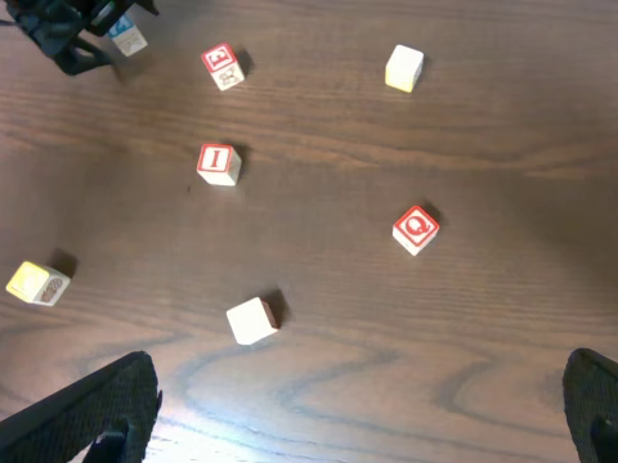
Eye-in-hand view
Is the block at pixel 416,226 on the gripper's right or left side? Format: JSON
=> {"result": "right"}
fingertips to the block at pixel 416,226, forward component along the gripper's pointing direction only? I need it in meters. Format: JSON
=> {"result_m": 0.269}
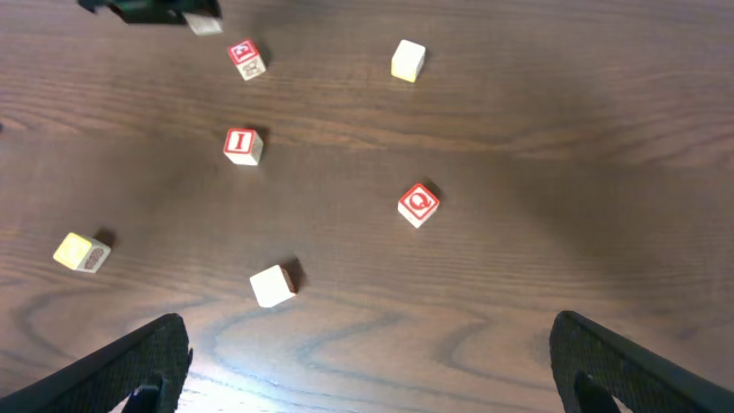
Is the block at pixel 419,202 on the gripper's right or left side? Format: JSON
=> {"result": "right"}
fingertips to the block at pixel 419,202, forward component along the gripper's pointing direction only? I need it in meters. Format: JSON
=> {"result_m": 0.269}
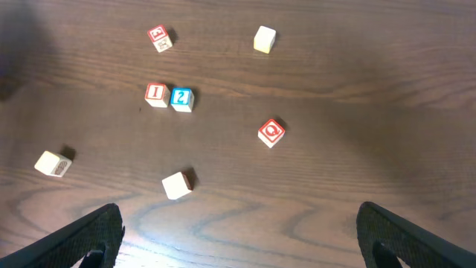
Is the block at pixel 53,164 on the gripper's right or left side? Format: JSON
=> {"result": "left"}
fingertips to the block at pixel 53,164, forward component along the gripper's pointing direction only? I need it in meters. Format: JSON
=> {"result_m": 0.248}
